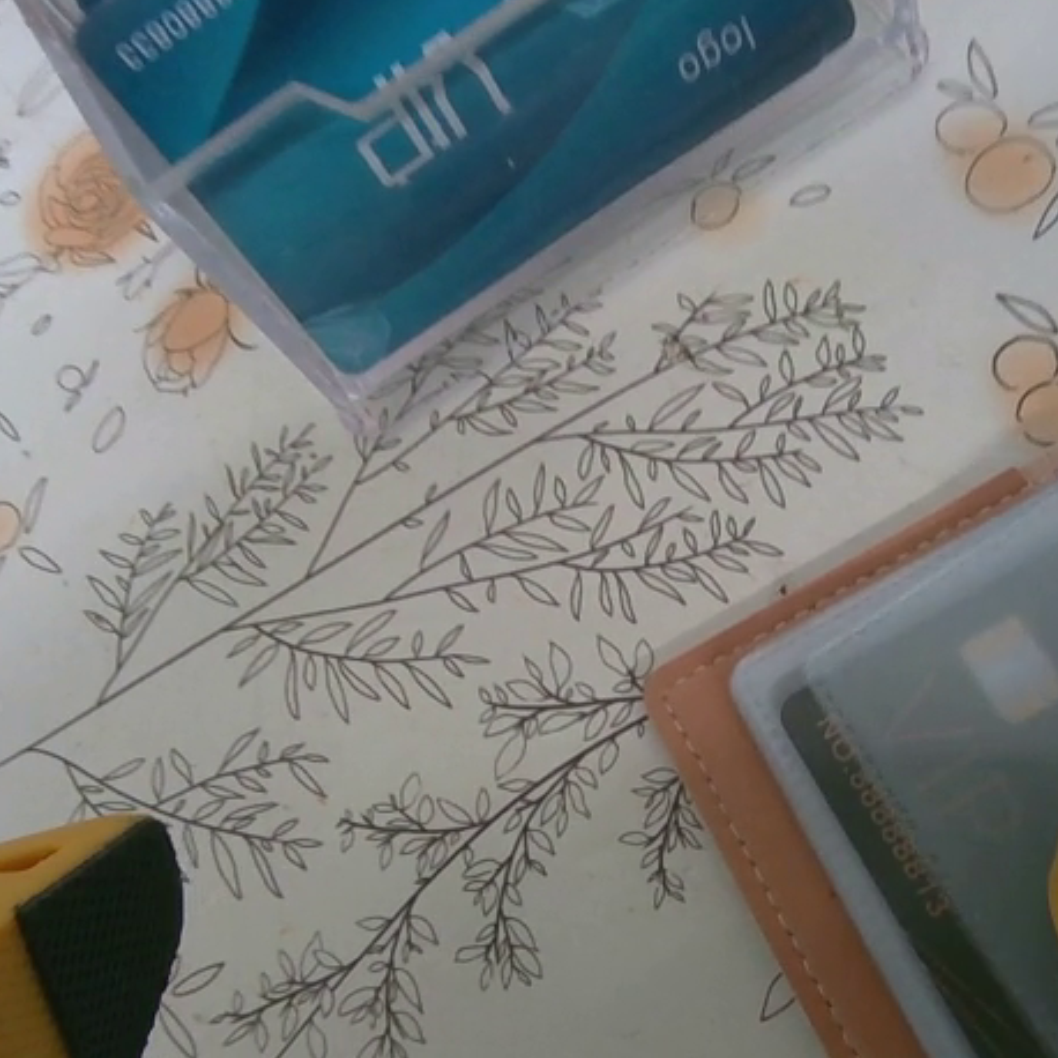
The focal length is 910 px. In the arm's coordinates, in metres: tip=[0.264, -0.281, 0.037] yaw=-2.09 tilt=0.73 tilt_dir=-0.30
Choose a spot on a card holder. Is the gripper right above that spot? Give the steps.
Card holder: pixel (862, 1001)
Going straight down, the gripper lands at: (656, 835)
Gap right in the picture ≈ 0.026 m
Gap up in the picture ≈ -0.019 m
Picture right, in the arm's axes = (cos(yaw), sin(yaw)) = (cos(-2.09), sin(-2.09)) = (-0.496, -0.868)
Picture up, in the arm's axes = (-sin(yaw), cos(yaw)) = (0.868, -0.496)
Move = gap right × picture right + gap up × picture up = 0.026 × (-0.496, -0.868) + (-0.019) × (0.868, -0.496) = (-0.029, -0.013) m
Goal = tip + move = (0.264, -0.281) + (-0.029, -0.013) = (0.235, -0.294) m
Length of the move = √((-0.029)² + (-0.013)²) = 0.032 m
Lined up (within 0.02 m)? 0.032 ≥ 0.02, so no
